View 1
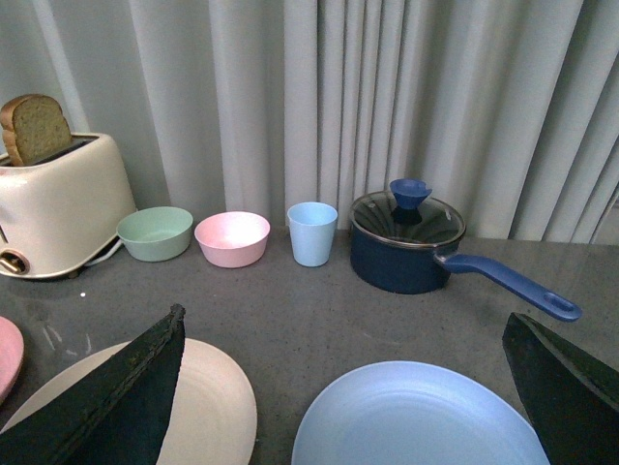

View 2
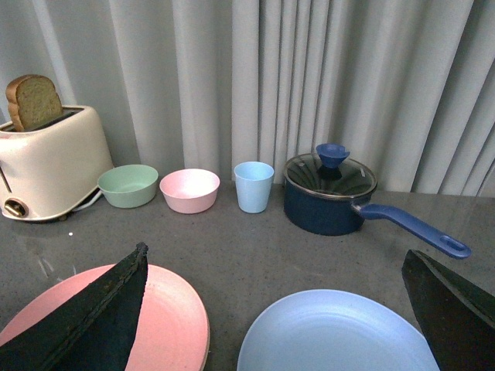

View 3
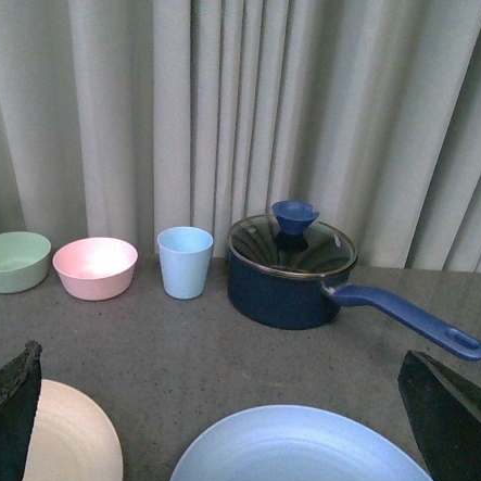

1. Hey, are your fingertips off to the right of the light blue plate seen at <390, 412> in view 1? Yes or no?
no
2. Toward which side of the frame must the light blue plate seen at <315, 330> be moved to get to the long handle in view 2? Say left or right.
right
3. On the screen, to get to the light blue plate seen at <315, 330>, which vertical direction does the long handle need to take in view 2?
down
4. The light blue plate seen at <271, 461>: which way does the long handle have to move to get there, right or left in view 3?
left
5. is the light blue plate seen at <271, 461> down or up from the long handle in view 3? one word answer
down
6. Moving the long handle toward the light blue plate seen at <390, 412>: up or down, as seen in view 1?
down
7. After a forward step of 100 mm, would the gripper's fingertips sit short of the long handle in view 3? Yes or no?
yes
